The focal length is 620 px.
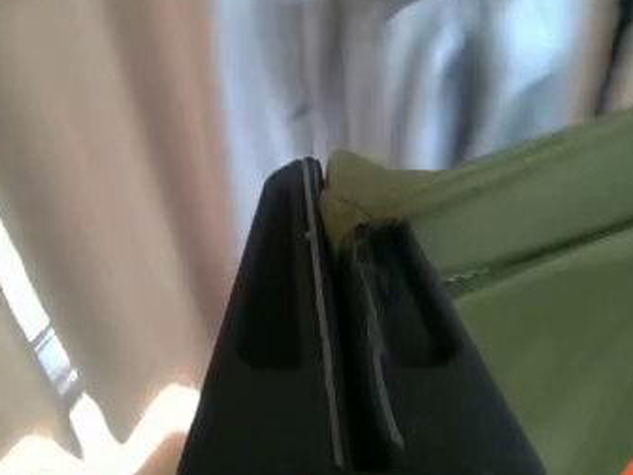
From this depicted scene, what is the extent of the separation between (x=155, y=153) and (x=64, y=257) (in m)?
0.184

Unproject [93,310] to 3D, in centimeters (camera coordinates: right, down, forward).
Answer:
(-31.6, 10.2, 84.1)

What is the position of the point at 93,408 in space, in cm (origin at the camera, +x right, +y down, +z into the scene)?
(-36.2, 27.5, 97.0)

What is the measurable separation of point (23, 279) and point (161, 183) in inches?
8.69

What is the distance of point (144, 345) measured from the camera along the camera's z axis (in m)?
0.925

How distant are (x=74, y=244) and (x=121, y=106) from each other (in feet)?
0.654

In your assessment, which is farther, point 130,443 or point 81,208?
point 130,443

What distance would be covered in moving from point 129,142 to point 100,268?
0.638 ft

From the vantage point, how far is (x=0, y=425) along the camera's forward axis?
89.8cm

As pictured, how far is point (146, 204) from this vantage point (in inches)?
30.53

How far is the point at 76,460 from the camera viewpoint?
39.73 inches

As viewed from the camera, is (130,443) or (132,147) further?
(130,443)

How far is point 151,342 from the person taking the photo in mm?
931

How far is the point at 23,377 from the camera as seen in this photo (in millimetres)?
866

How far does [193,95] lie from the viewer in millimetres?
715

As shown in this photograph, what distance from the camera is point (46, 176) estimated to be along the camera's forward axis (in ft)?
2.285

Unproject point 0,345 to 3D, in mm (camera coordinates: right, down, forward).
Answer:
(-438, 150, 819)

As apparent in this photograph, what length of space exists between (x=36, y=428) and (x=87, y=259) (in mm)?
336

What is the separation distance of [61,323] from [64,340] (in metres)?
0.035

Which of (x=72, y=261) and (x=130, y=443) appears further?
(x=130, y=443)

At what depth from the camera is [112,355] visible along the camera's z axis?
905 millimetres
